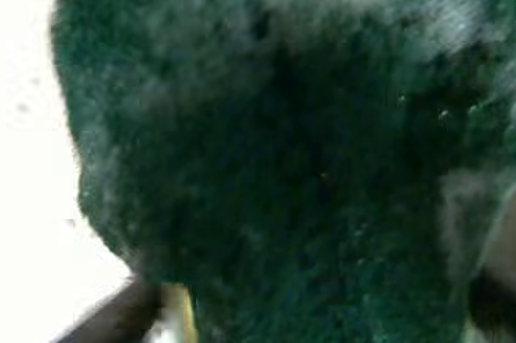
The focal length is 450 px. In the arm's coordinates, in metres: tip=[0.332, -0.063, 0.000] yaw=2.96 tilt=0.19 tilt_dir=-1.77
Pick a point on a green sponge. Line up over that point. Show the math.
Green sponge: pixel (330, 143)
Going straight down, the gripper lands at: (312, 252)
Offset right in the picture ~ 0.003 m
Offset up in the picture ~ 0.032 m
Picture right, in the arm's axes = (cos(yaw), sin(yaw)) = (cos(2.96), sin(2.96)) = (-0.984, 0.181)
Picture up, in the arm's axes = (-sin(yaw), cos(yaw)) = (-0.181, -0.984)
Move = offset right * picture right + offset up * picture up = 0.003 * (-0.984, 0.181) + 0.032 * (-0.181, -0.984) = (-0.009, -0.031) m
Target = tip + move = (0.332, -0.063) + (-0.009, -0.031) = (0.323, -0.094) m
Length of the move = sqrt((-0.009)**2 + (-0.031)**2) = 0.032 m
Lined up to begin with (within 0.02 m)? 0.032 >= 0.02, so no
